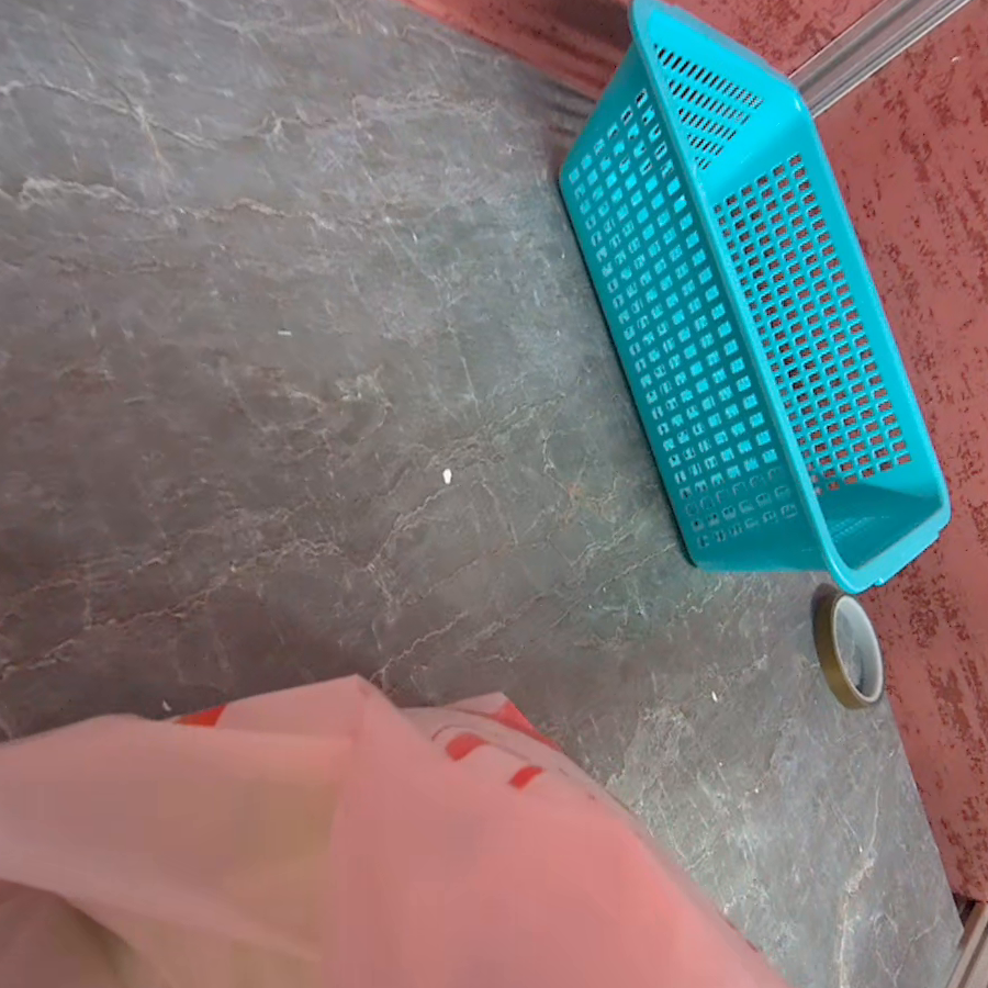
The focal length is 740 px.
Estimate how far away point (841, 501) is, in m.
0.606
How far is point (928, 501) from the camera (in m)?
0.577
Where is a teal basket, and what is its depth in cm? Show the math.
Location: (782, 420)
Endpoints: (633, 2), (841, 585)
Size in the image = sqrt((841 - 633)^2 + (585 - 2)^2) = 619 px
True size: about 33.1 cm
Distance = focal length * true size / size in the image = 740 * 33.1 / 619 = 39.6 cm
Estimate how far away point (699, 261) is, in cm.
43.4
